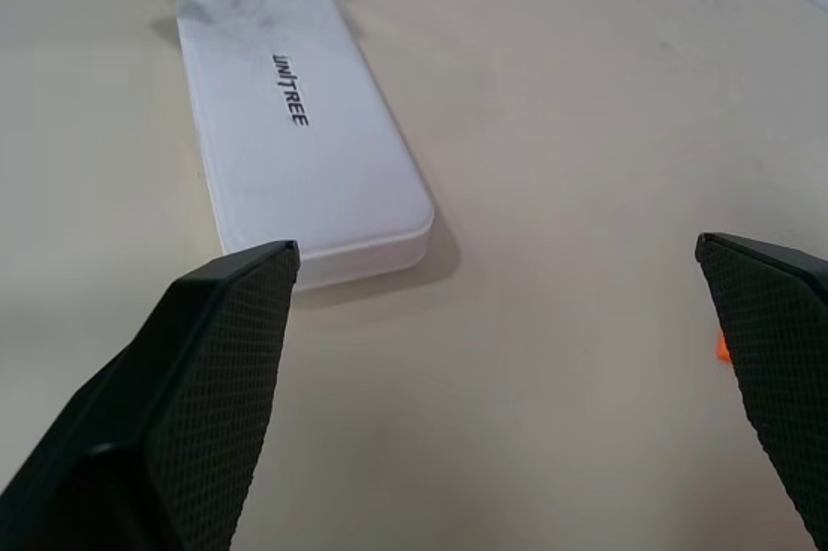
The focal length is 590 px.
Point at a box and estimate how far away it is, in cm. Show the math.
Pixel: (303, 131)
Edge pixels: (201, 149), (388, 109)
Size in the image = sqrt((388 - 201)^2 + (149 - 109)^2) = 191 px
True size ≈ 7.1 cm
Distance from the camera = focal length * true size / size in the image = 590 * 7.1 / 191 = 21.9 cm
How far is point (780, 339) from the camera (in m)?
0.077
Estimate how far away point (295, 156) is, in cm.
21.0
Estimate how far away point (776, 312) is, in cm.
7.9
